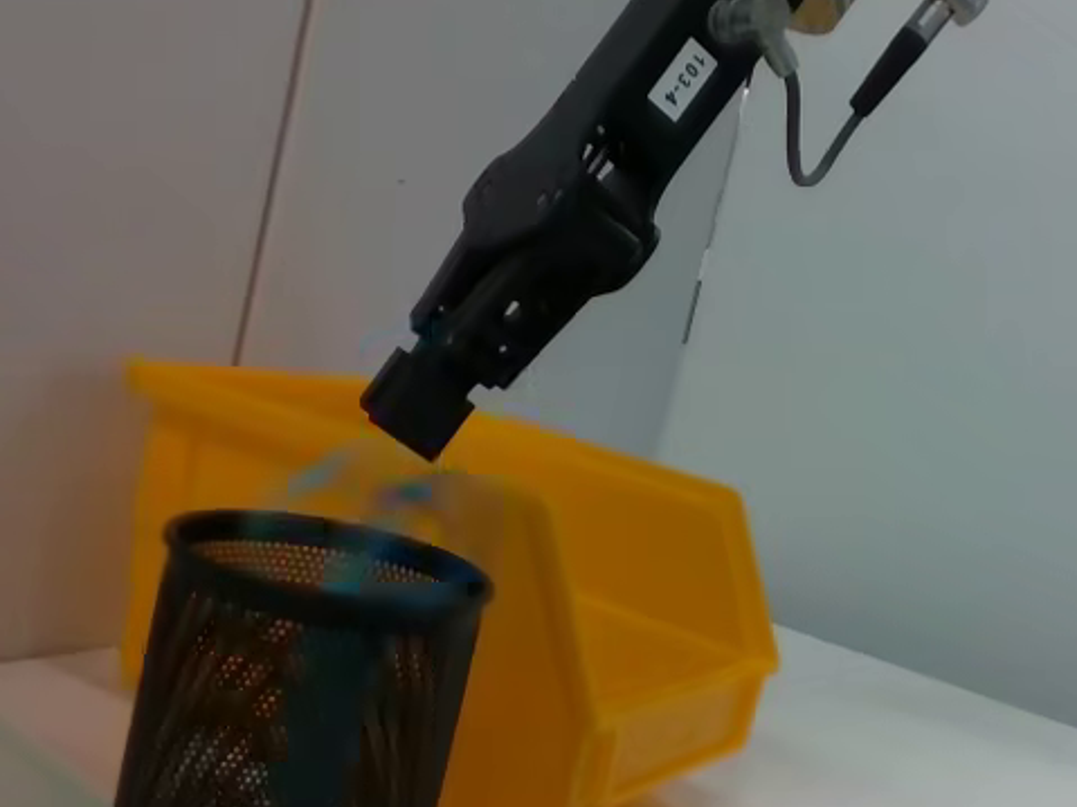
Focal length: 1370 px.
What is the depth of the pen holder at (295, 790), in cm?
33.3
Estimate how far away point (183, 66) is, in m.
0.505
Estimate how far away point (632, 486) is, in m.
0.550
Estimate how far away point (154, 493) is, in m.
0.495
